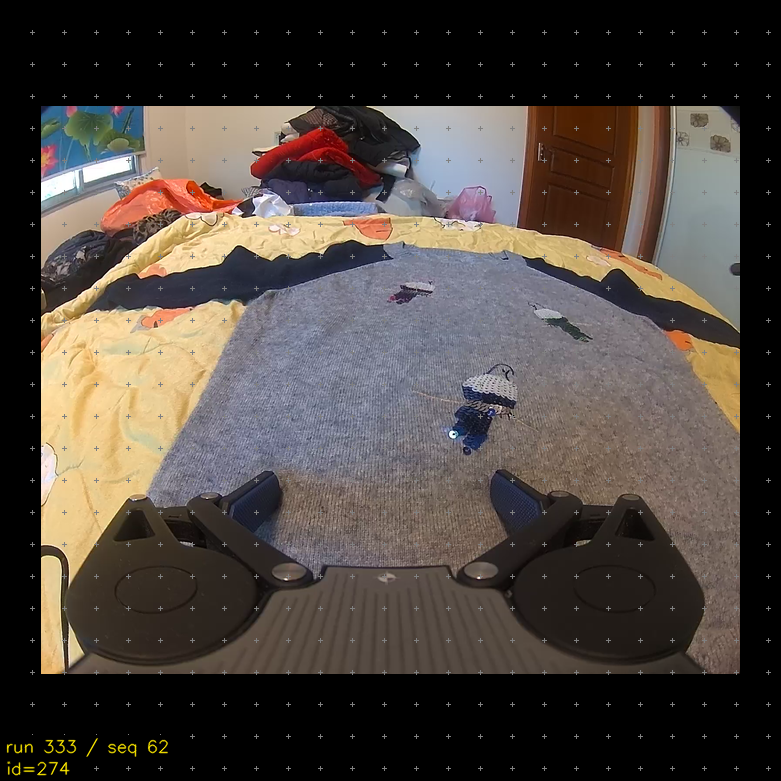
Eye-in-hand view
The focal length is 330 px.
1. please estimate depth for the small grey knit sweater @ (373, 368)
20.4 centimeters
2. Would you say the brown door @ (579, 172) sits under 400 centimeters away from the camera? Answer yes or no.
Yes
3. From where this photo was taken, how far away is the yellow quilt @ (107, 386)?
19.4 centimeters
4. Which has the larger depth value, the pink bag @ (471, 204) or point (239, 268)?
The pink bag @ (471, 204)
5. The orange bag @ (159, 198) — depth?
63.4 centimeters
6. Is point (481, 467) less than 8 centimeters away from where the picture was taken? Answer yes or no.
No
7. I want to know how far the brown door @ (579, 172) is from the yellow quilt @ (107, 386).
263.1 centimeters
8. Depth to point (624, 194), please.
157.3 centimeters
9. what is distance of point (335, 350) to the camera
21.8 centimeters
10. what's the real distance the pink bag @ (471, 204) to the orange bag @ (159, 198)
167.9 centimeters
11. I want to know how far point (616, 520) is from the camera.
6.9 centimeters
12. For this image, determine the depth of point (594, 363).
21.5 centimeters
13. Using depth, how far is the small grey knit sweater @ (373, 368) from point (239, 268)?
24.2 centimeters
